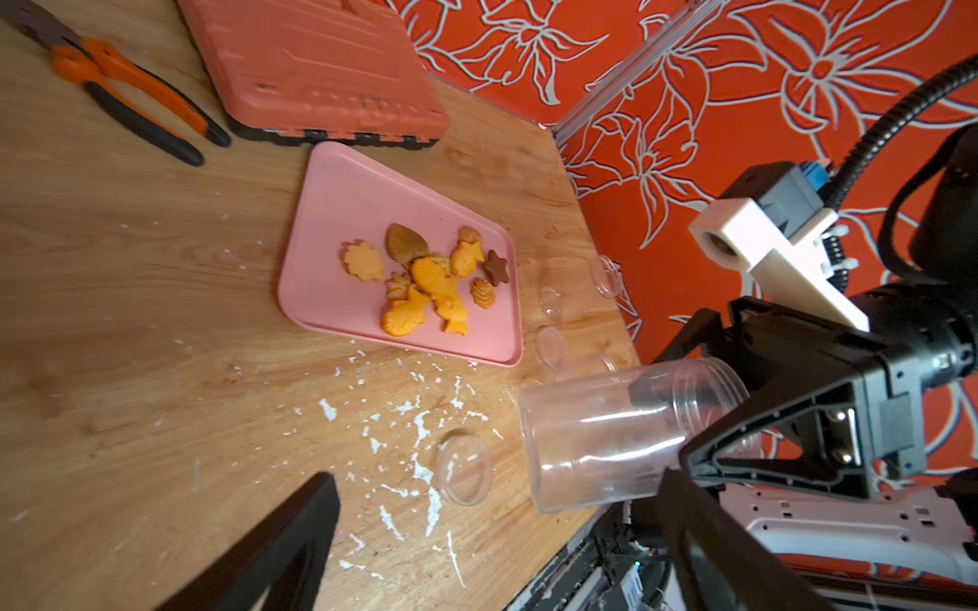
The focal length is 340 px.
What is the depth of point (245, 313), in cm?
29.6
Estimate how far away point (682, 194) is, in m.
0.734
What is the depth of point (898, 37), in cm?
51.1
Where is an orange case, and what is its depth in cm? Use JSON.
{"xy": [314, 66], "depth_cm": 36.4}
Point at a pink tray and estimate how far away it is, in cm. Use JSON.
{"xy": [358, 196], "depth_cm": 41.2}
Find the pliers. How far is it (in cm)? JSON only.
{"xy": [107, 64], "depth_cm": 27.8}
